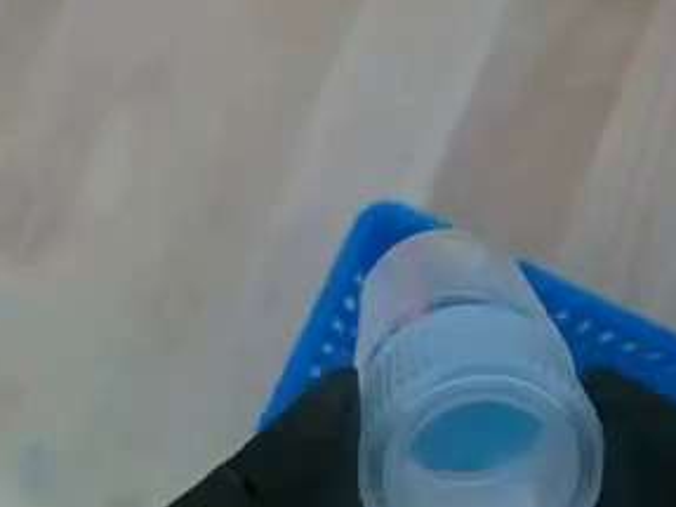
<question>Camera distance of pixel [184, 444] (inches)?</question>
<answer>10.0 inches</answer>
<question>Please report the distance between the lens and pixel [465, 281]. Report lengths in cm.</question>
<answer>11.1 centimetres</answer>
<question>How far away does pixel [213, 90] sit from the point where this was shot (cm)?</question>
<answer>26.6 centimetres</answer>
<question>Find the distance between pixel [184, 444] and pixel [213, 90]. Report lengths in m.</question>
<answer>0.119 metres</answer>
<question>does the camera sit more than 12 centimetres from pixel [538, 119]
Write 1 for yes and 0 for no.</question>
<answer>1</answer>
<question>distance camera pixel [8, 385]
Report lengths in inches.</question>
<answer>10.2 inches</answer>
